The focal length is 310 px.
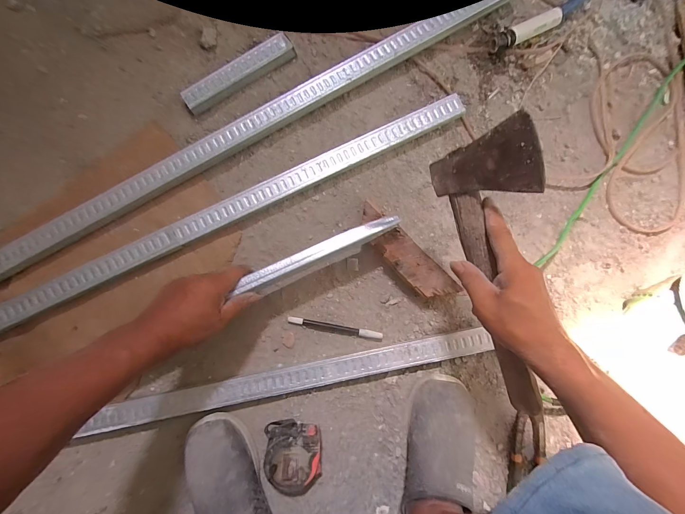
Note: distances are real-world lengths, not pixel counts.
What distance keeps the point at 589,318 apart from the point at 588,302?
0.026m

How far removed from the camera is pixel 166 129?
1.532 feet

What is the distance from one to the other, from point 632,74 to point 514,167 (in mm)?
462

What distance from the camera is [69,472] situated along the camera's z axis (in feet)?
1.476

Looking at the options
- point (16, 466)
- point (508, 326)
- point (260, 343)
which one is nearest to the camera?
point (16, 466)

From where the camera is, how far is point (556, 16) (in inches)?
18.76

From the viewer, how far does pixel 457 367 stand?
470 millimetres

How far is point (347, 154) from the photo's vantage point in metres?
0.471

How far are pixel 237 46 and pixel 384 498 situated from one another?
738 millimetres

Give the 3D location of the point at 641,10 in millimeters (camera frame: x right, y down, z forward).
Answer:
(504, -416, 516)

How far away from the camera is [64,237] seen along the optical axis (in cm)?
44.3

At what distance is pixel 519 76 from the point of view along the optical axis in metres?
0.505

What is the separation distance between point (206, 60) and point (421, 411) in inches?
24.60

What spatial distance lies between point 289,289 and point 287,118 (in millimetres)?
261

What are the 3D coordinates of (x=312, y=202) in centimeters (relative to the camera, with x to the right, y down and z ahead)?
(-4.7, -8.6, 48.3)

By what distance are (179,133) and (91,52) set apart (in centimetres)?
17.5

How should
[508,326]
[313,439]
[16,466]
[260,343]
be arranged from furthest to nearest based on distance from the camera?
[260,343]
[313,439]
[508,326]
[16,466]

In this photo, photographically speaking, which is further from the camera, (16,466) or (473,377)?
(473,377)

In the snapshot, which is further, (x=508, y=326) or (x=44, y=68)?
(x=44, y=68)

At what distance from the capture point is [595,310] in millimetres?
492

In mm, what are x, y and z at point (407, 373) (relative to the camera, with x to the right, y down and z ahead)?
(99, 178, 468)

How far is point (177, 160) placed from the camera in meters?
0.450
